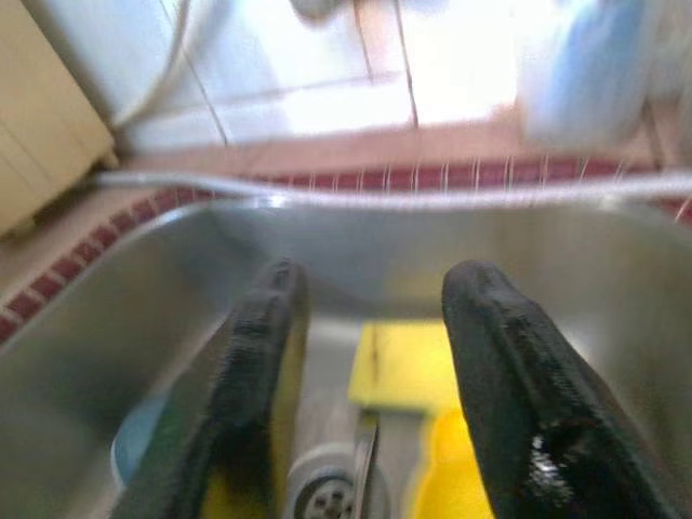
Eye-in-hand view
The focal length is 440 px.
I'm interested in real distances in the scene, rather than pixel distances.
Q1. Next, the distance between pixel (403, 335) and pixel (158, 234). Tell me briefly.
A1. As the crow flies, pixel (403, 335) to pixel (158, 234) is 21.6 centimetres.

Q2. the depth at pixel (31, 213)? Tell me briefly.
A2. Along the camera's viewing axis, pixel (31, 213) is 35.6 centimetres out.

Q3. the depth at pixel (403, 335)? Use a full sentence.
A3. In this image, the depth of pixel (403, 335) is roughly 33.8 centimetres.

